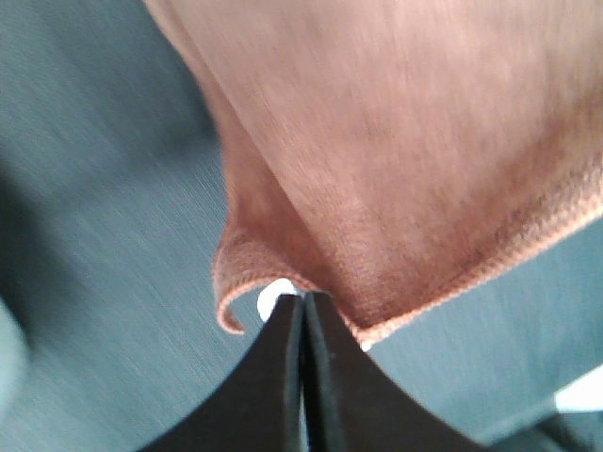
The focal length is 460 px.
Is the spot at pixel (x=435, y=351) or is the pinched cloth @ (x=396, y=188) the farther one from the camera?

spot at pixel (x=435, y=351)

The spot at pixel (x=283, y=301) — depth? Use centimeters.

11.0

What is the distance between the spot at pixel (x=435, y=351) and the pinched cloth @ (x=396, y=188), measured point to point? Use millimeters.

116

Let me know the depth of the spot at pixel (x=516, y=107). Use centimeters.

23.7

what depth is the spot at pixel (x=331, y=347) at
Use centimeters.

8.9

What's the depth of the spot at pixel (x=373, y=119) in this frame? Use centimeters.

23.1

